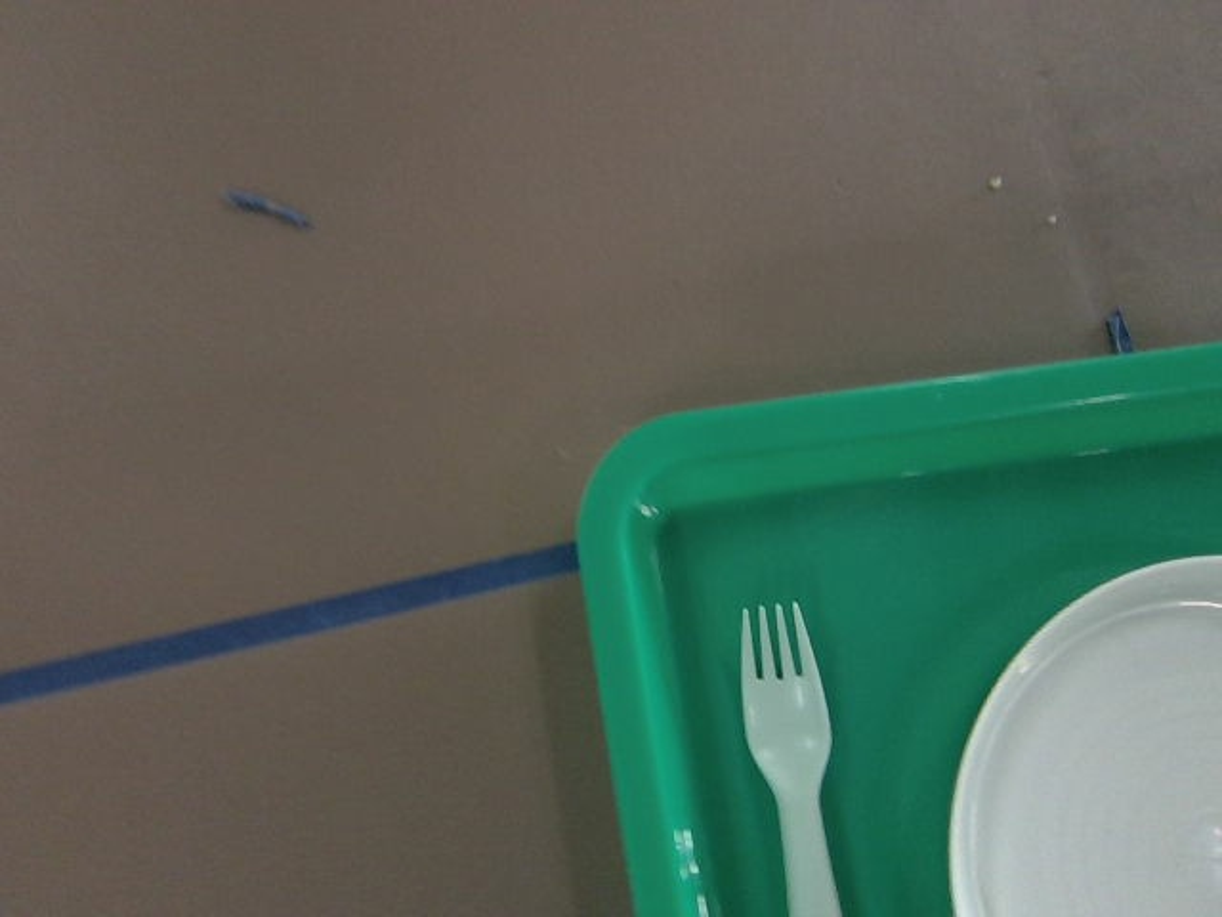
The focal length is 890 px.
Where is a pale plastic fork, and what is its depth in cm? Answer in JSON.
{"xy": [783, 705], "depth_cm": 27.7}
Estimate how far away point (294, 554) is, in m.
0.290
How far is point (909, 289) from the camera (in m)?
0.304
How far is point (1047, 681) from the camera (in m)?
0.273
